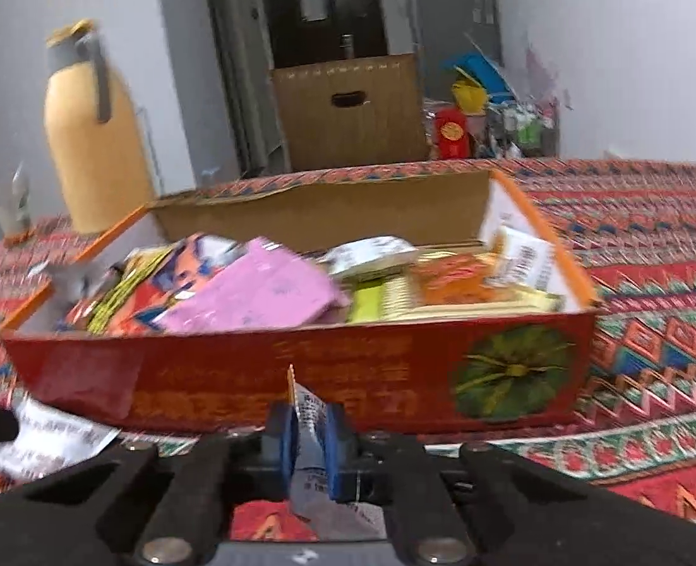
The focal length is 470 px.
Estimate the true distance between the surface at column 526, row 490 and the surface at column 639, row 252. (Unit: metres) Straight line: 0.39 metres.
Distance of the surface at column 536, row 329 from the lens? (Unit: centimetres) Close to 19 centimetres.
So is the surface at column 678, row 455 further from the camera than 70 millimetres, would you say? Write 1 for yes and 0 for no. 1
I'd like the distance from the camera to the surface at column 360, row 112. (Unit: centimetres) About 117 centimetres from the camera.
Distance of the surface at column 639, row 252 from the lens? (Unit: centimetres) It's roughly 38 centimetres from the lens.
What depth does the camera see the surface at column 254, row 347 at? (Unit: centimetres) Roughly 21 centimetres from the viewpoint.
